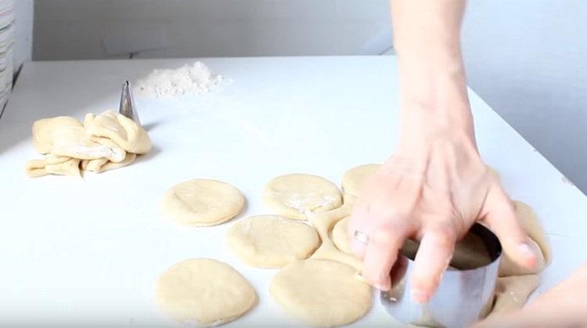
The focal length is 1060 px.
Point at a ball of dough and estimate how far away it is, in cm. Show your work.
Pixel: (271, 240)
Edge pixels: (226, 239), (319, 241)
Span in the image = sqrt((319 - 226)**2 + (241 - 239)**2) = 93 px
True span ~ 8.1 cm
Distance from the camera = focal length * true span / span in the image = 1060 * 8.1 / 93 = 92.3 cm
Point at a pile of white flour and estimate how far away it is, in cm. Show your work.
Pixel: (178, 81)
Edge pixels: (135, 88), (221, 76)
Span in the image = sqrt((221 - 135)**2 + (88 - 76)**2) = 87 px
True span ~ 9.9 cm
Distance from the camera = focal length * true span / span in the image = 1060 * 9.9 / 87 = 120.6 cm
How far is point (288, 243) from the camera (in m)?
0.910
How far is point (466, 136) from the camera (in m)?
0.898
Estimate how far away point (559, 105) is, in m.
1.497
